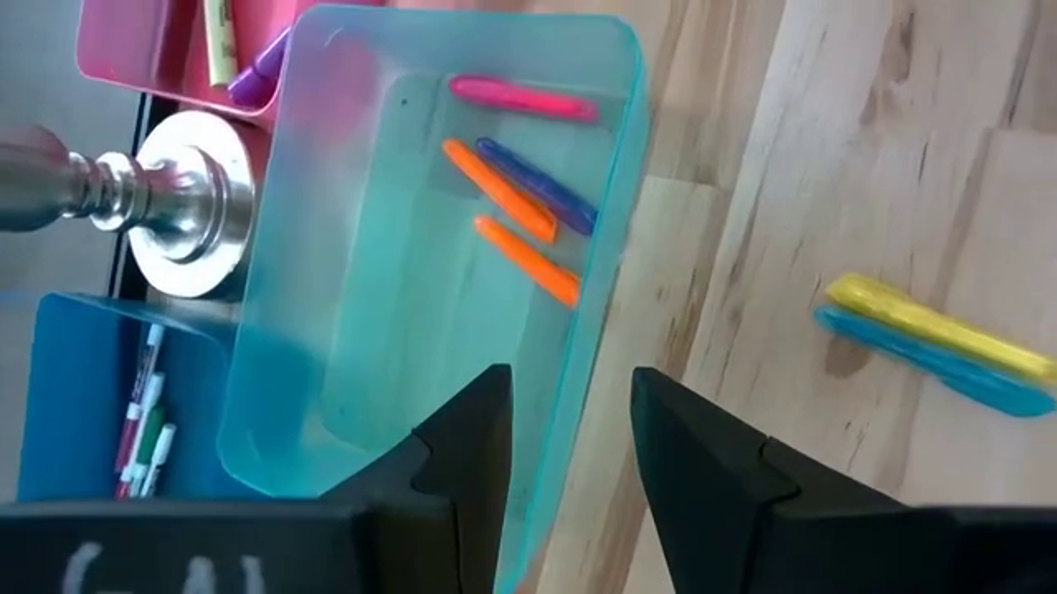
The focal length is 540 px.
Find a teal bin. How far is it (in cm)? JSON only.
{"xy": [390, 306], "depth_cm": 32.7}
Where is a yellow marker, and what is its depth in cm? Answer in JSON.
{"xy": [856, 291], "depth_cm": 22.7}
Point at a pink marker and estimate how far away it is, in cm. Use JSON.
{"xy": [489, 91], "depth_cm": 29.0}
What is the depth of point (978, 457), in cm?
21.6
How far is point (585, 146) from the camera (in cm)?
28.0
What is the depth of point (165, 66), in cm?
38.3
